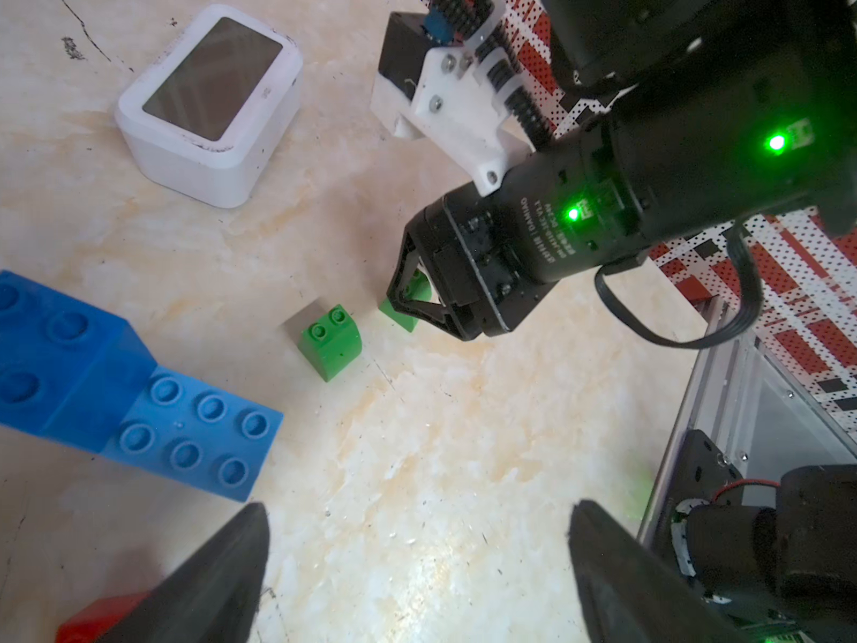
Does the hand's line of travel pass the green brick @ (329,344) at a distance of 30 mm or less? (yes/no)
No.
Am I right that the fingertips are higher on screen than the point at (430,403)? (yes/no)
No.
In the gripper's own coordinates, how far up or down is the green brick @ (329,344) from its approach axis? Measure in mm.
Down 29 mm.
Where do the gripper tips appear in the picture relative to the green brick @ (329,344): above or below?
Below.
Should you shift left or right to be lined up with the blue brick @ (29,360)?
Left.
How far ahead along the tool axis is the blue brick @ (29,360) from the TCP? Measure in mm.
12 mm.
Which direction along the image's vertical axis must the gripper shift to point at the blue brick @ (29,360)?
Up.
